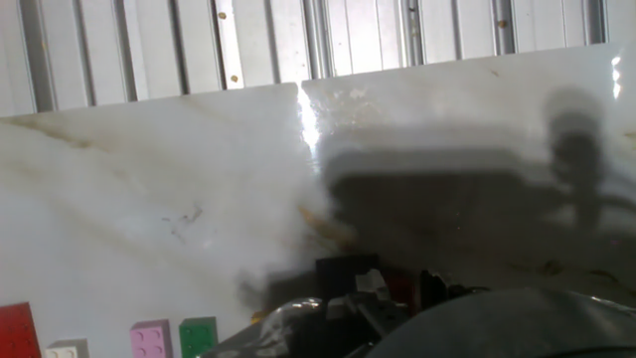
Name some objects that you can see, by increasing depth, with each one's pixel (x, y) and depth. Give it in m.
1. green toy brick: [198, 336], 0.223 m
2. red toy brick: [18, 336], 0.227 m

